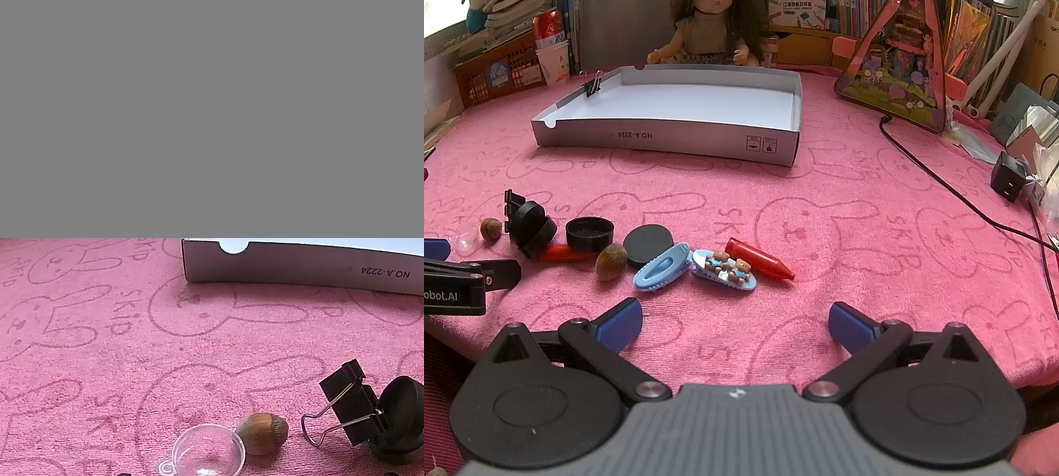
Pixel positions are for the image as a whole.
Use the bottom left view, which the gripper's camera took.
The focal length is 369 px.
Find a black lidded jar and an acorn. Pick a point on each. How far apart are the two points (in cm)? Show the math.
Black lidded jar: pixel (405, 421), depth ≈ 14.2 cm
Acorn: pixel (263, 432), depth ≈ 15.8 cm
Gap in the image plane ≈ 5.8 cm
Depth gap = 15.8 - 14.2 = 1.6 cm
Total distance = √(gap in the image plane² + depth gap²) = √(5.8² + 1.6²) = 6.0 cm
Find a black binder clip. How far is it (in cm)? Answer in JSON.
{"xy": [348, 404], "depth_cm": 15.4}
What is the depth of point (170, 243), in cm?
32.0
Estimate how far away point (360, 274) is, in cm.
25.1
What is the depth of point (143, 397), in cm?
19.1
